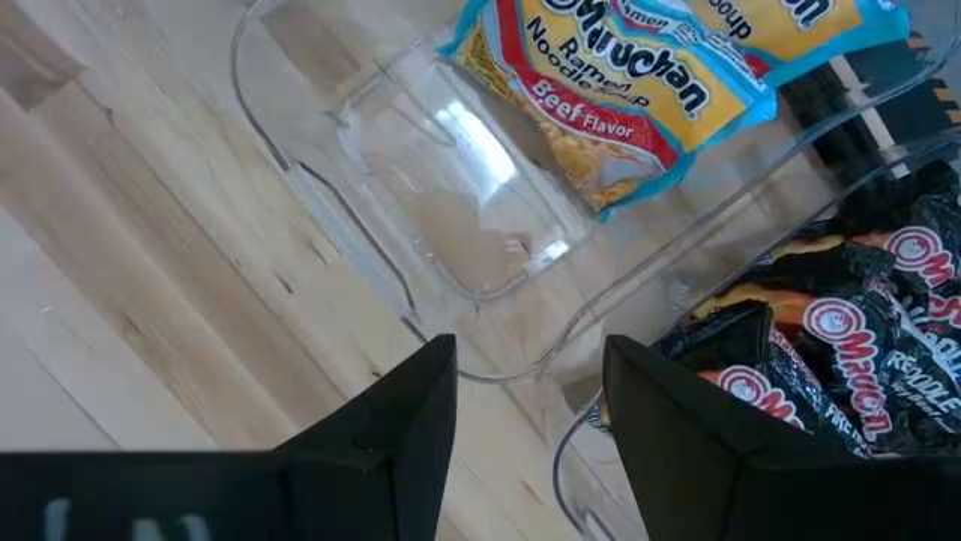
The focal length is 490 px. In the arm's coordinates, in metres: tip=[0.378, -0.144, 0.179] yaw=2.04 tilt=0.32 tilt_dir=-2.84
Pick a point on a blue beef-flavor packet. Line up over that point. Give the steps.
Blue beef-flavor packet: pixel (578, 98)
Where the gripper would land: (487, 290)
Gap right in the image ≈ 0.039 m
Gap up in the image ≈ 0.094 m
Image right, in the arm's axes = (cos(yaw), sin(yaw)) = (cos(2.04), sin(2.04)) = (-0.452, 0.892)
Image up, in the arm's axes = (-sin(yaw), cos(yaw)) = (-0.892, -0.452)
Move = gap right × image right + gap up × image up = 0.039 × (-0.452, 0.892) + 0.094 × (-0.892, -0.452) = (-0.101, -0.008) m
New position = tip + move = (0.378, -0.144) + (-0.101, -0.008) = (0.277, -0.152) m
Length of the move = √((-0.101)² + (-0.008)²) = 0.101 m
Lined up before moving (within 0.02 m)? 0.101 ≥ 0.02, so no
